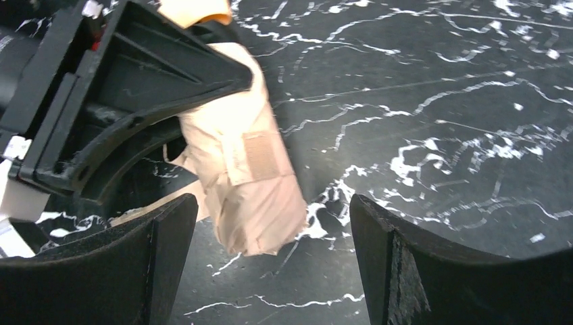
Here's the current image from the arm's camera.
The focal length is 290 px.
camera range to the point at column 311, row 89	23.2 cm.
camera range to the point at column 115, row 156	18.8 cm.
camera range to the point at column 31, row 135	12.8 cm.
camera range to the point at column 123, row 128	13.8 cm.
